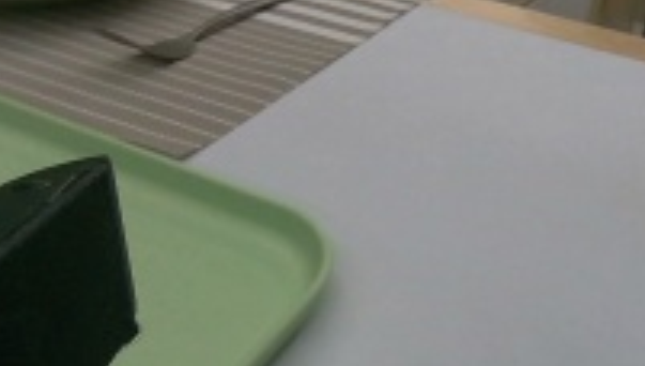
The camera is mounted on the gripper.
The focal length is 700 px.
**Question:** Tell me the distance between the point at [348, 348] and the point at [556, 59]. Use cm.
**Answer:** 26.2 centimeters

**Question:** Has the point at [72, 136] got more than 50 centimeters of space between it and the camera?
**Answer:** nope

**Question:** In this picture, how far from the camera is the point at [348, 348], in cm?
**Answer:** 21.4 centimeters

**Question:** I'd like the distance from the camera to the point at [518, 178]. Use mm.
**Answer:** 293 millimeters

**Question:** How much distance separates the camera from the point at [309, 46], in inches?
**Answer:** 15.9 inches

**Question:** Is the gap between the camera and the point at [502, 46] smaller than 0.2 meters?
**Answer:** nope

